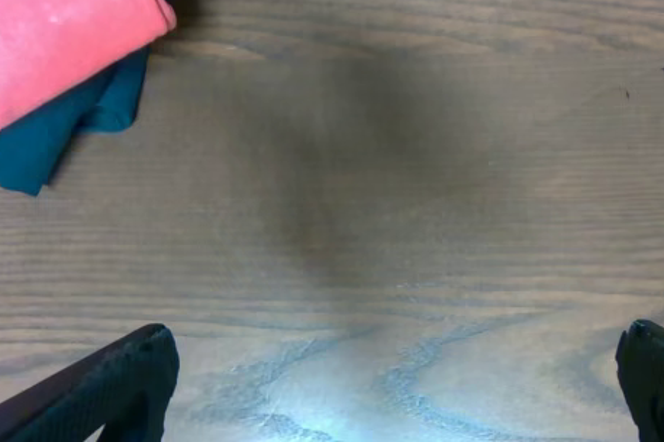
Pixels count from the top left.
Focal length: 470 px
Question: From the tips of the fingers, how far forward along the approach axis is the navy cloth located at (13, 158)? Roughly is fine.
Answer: 16 centimeters from the fingertips.

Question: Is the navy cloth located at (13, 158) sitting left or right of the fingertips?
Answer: Easy: left.

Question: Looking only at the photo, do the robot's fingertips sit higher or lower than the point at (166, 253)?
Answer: In the photo, the robot's fingertips appear lower than the point at (166, 253).

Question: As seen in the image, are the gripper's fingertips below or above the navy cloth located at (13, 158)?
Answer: The gripper's fingertips appear below the navy cloth located at (13, 158) in the image.

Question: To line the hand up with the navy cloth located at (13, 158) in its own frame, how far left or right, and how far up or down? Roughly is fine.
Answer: You'd move 21 centimeters left and 3 centimeters down.

